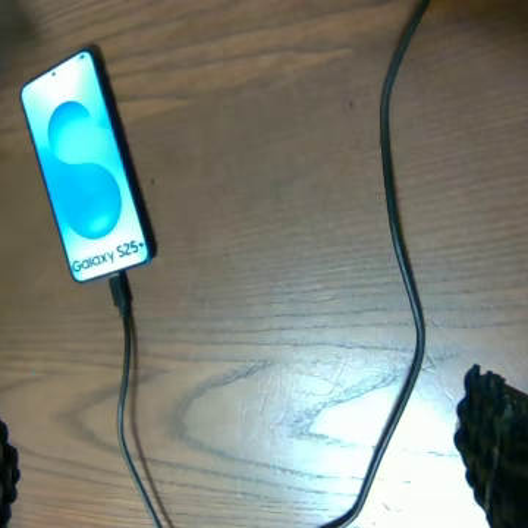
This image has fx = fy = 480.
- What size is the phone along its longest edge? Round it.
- 16 centimeters
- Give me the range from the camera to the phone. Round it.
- 34 centimeters
